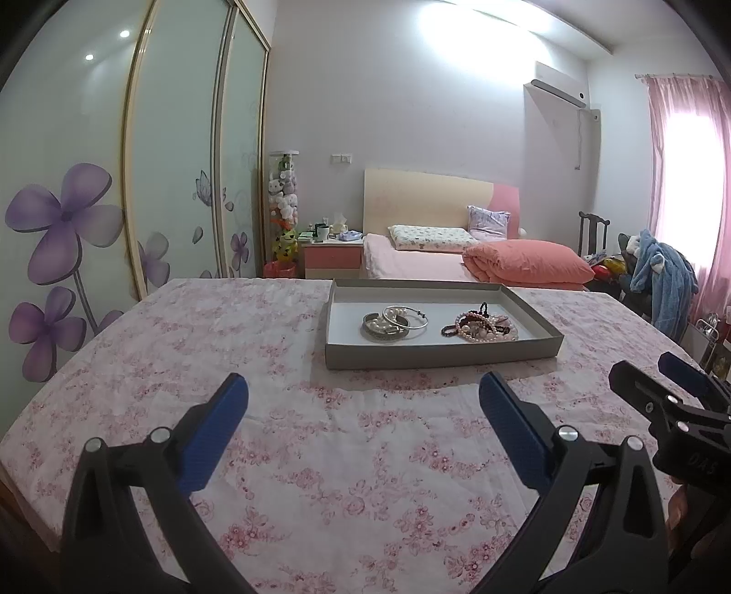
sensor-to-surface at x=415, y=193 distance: 223 cm
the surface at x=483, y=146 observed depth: 213 cm
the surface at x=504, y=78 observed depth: 184 cm
